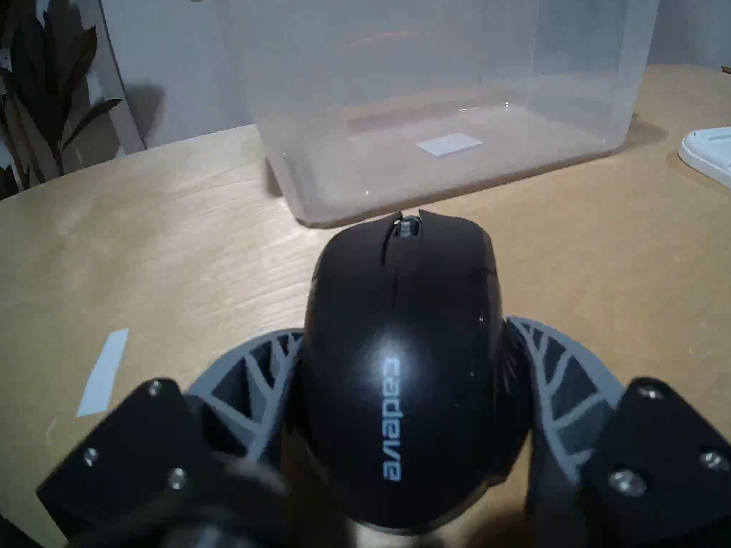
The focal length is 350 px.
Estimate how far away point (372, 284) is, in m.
0.098
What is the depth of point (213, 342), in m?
0.130
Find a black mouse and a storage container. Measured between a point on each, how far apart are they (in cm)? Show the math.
Black mouse: at (413, 380), depth ≈ 7.8 cm
Storage container: at (430, 36), depth ≈ 15.3 cm
Difference in the image plane ≈ 12.3 cm
Depth difference = 15.3 - 7.8 = 7.5 cm
Distance = sqrt(difference in the image plane^2 + depth difference^2) = sqrt(12.3^2 + 7.5^2) = 14.4 cm
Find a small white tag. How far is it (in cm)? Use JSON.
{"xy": [455, 142], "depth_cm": 19.1}
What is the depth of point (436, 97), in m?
0.172
